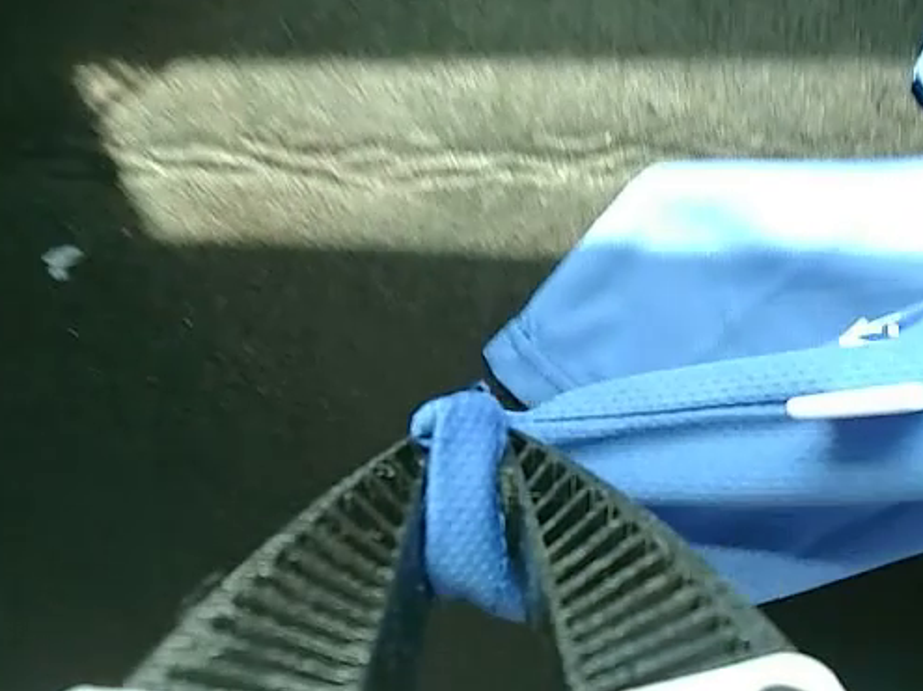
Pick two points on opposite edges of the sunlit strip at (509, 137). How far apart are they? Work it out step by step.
Actual size ~ 7.0 cm
Opposite edges: (509, 56), (509, 257)
Size in pixels = 257 - 56 = 201 px
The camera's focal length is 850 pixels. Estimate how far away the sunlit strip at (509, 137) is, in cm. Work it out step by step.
Distance from the camera = focal length * actual size / size in pixels = 850 * 7.0 / 201 = 29.6 cm
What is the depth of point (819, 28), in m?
0.278
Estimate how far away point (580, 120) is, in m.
0.294
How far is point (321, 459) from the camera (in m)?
0.317
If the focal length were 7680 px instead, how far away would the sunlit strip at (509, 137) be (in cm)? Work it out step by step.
Distance from the camera = focal length * actual size / size in pixels = 7680 * 7.0 / 201 = 267.5 cm
